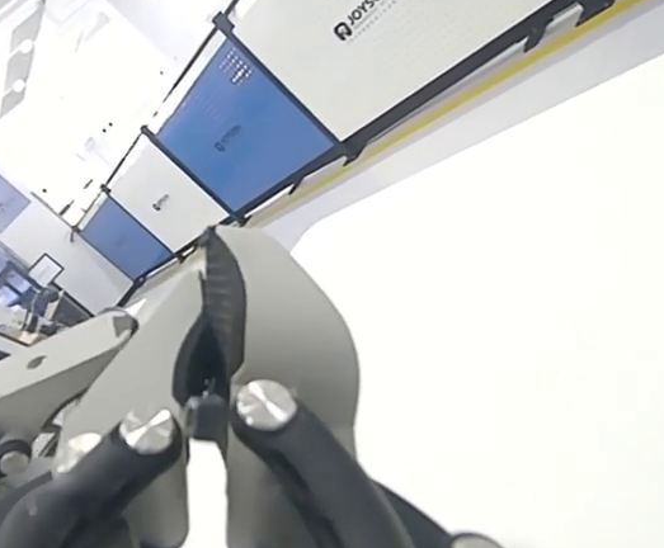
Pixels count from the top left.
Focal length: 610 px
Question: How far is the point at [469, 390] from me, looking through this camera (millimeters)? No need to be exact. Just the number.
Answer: 319

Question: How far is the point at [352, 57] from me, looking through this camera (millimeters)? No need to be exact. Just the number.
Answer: 2841

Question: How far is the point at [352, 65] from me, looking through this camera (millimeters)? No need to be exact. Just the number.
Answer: 2869

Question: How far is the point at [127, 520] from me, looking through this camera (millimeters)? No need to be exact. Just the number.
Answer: 77

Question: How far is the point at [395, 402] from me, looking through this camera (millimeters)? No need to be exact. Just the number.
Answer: 354

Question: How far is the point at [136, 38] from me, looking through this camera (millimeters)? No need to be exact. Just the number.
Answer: 6124

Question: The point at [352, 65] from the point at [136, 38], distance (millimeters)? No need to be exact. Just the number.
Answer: 4283

